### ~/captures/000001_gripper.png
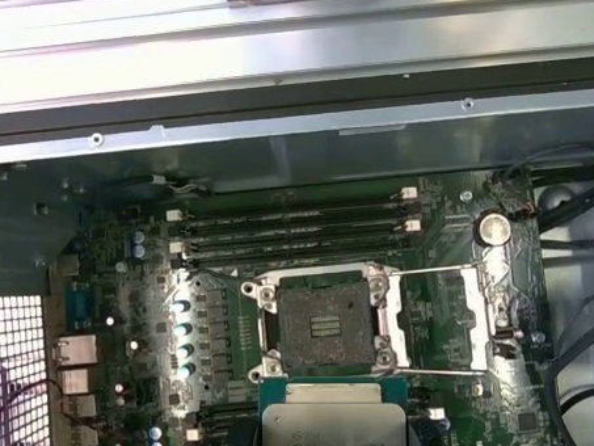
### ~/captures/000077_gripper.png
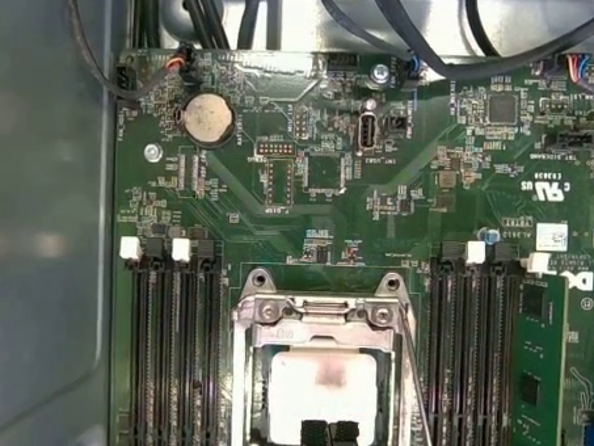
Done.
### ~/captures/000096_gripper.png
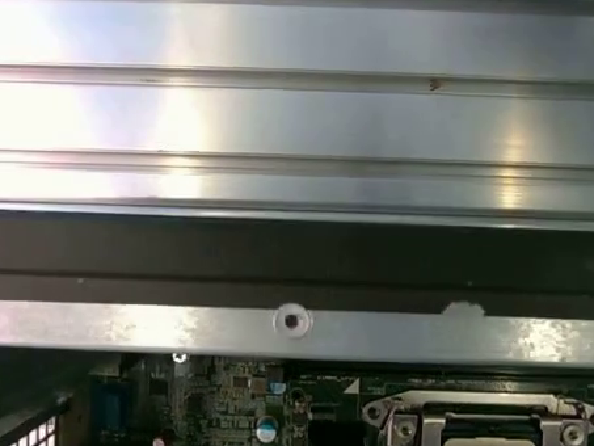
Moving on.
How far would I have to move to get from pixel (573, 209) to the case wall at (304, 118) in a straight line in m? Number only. 0.14
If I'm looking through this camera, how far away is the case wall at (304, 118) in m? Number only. 0.25
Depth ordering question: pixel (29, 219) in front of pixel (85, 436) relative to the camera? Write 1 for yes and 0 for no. 1
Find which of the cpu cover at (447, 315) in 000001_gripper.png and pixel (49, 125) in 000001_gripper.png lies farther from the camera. cpu cover at (447, 315) in 000001_gripper.png
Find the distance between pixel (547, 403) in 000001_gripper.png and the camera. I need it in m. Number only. 0.32
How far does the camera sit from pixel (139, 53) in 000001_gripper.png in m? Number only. 0.38
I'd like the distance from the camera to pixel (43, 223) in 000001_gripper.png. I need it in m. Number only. 0.26
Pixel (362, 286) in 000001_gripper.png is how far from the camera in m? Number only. 0.33
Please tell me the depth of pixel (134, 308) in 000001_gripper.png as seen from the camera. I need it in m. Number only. 0.34
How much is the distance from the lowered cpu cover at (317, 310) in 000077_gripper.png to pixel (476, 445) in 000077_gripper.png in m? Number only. 0.09
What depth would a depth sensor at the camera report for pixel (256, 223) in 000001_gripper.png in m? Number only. 0.34
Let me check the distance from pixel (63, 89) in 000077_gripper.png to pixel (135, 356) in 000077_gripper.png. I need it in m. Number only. 0.11
